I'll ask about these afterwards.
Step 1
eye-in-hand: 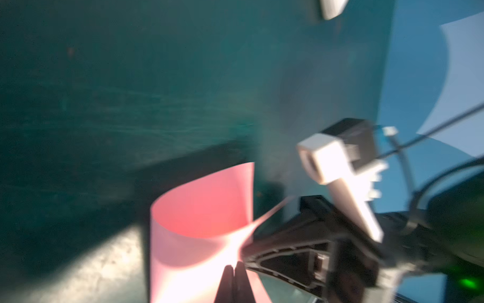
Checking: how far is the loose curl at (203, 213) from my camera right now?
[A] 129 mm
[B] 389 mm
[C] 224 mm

[A]

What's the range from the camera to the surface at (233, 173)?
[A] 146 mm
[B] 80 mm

[A]

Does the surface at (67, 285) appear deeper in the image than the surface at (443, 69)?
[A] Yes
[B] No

[B]

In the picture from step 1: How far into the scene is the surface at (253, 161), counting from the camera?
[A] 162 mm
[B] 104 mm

[A]

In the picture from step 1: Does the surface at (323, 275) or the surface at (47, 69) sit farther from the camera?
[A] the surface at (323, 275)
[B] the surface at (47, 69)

[A]

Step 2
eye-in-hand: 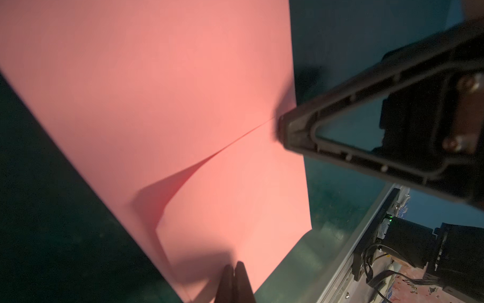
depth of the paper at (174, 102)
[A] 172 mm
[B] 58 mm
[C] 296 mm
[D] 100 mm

[B]

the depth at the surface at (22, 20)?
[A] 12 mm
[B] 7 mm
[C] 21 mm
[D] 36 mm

[D]

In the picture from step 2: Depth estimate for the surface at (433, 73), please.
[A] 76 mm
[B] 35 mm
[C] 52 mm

[A]

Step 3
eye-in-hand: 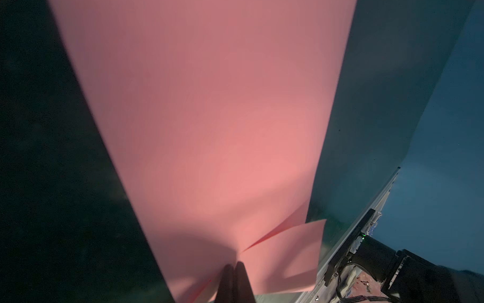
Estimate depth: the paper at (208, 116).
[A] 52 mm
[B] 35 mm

[A]

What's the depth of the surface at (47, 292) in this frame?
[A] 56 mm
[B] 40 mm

[B]

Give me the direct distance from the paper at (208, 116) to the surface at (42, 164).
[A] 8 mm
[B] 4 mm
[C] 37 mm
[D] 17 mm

[C]

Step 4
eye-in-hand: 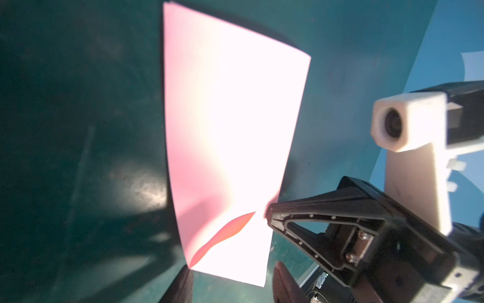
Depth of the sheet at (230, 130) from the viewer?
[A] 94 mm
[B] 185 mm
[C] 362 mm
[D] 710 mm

[A]

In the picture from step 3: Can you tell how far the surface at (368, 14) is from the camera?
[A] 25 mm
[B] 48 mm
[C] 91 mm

[C]

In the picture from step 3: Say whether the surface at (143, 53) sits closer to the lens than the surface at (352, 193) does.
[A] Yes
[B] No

[A]

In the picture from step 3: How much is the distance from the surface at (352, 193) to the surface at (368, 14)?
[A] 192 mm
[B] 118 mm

[A]

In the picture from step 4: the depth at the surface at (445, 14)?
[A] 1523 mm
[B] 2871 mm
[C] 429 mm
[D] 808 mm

[C]

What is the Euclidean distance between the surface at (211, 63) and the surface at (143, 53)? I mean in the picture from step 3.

16 mm

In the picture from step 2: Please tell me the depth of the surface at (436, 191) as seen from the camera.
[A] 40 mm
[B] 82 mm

[B]

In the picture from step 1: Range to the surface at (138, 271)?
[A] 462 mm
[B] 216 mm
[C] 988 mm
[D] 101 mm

[D]

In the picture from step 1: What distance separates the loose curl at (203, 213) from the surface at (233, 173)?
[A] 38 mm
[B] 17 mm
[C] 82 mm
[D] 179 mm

[A]

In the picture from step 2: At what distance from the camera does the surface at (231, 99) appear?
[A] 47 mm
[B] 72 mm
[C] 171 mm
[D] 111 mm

[B]

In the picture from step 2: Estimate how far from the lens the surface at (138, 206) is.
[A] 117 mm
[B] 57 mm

[B]

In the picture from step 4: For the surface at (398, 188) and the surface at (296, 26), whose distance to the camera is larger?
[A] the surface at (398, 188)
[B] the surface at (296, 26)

[A]

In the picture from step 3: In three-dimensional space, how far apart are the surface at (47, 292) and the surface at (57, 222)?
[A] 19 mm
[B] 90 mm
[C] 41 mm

[A]

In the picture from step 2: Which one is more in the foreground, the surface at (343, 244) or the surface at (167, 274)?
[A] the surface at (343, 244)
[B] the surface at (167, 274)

[B]

